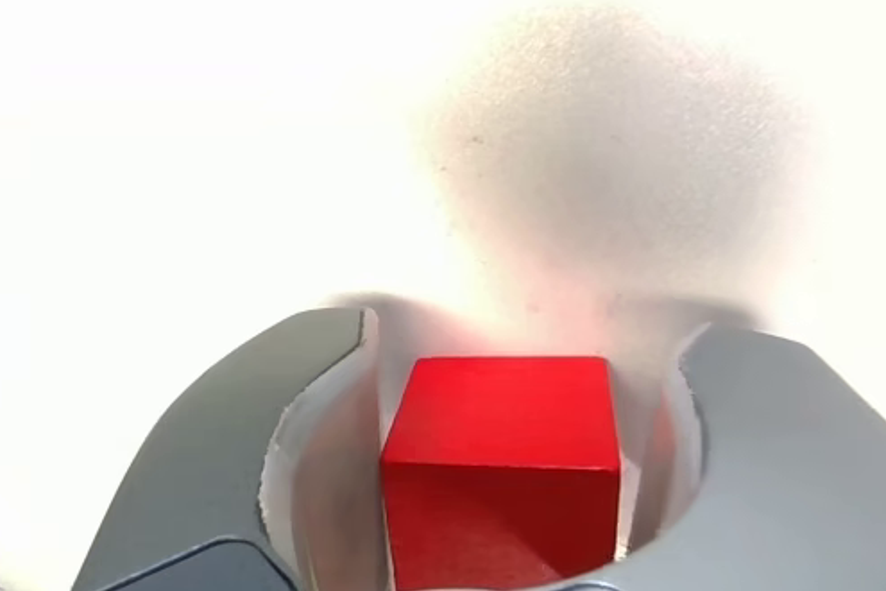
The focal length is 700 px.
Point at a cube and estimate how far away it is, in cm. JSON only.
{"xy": [502, 464], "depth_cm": 11.6}
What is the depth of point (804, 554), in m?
0.063
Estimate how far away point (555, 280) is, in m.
0.141
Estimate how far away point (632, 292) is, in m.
0.138
